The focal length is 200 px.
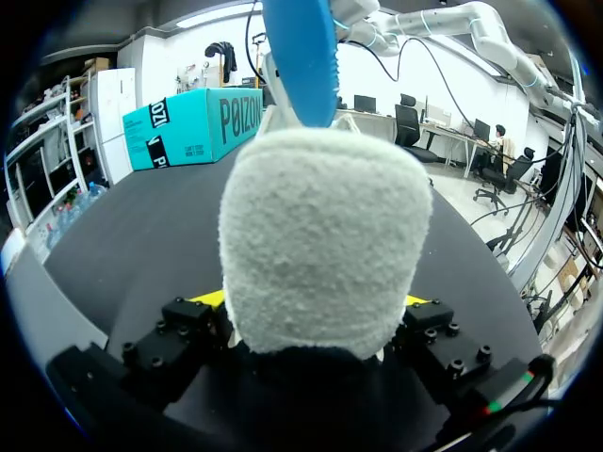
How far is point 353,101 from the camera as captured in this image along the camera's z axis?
8.421ft

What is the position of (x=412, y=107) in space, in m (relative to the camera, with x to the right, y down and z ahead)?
(1.384, -1.477, 2.004)

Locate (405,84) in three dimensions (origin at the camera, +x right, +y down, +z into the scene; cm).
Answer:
(161.4, -221.8, 234.3)

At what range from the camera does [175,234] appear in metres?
0.180

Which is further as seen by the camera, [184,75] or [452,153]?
[452,153]

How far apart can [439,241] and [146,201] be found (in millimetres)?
407

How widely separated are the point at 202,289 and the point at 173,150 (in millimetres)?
359

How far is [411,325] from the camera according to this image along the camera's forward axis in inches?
2.46

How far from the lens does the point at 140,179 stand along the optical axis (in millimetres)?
317

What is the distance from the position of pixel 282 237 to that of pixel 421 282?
149 mm

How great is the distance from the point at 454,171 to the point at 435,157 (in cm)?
143.6

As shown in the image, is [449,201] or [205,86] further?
[205,86]

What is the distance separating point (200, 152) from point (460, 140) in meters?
4.129

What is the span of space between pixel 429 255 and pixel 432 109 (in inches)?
145.88

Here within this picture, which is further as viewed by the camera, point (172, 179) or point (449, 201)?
point (449, 201)

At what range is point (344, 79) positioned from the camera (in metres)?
2.389

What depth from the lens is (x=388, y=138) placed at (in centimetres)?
302.9

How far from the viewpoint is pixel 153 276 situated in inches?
5.21

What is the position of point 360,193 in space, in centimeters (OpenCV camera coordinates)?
(1.2, -0.6, 4.3)

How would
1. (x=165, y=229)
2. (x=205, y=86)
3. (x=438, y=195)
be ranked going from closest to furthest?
(x=165, y=229) → (x=438, y=195) → (x=205, y=86)

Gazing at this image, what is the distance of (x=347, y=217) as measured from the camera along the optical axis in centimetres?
4.4

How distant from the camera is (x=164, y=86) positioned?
6.987 ft

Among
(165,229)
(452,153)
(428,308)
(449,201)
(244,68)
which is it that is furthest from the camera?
(452,153)
